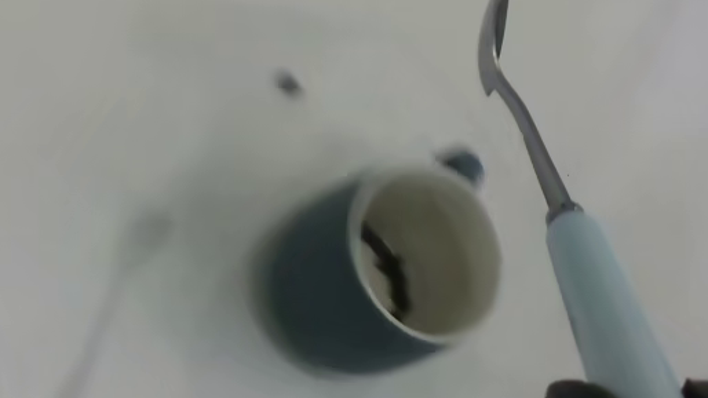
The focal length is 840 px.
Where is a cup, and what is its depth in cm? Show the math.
Position in the image: (380, 276)
Edges: (264, 296), (497, 243)
Apparent size = sqrt((497 - 264)^2 + (296 - 243)^2) = 239 px
True size: about 12.3 cm
Depth = focal length * true size / apparent size = 840 * 12.3 / 239 = 43.2 cm
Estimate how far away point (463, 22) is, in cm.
54.9
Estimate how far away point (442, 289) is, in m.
0.416
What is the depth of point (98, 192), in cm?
41.1
